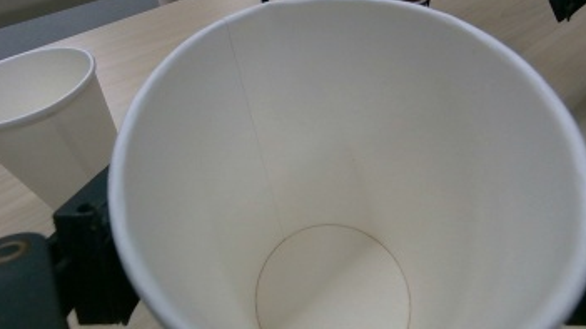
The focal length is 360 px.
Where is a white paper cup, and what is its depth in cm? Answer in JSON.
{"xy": [17, 91], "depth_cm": 20.8}
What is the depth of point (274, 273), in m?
0.151
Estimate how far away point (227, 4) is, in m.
0.493
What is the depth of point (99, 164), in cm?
20.9
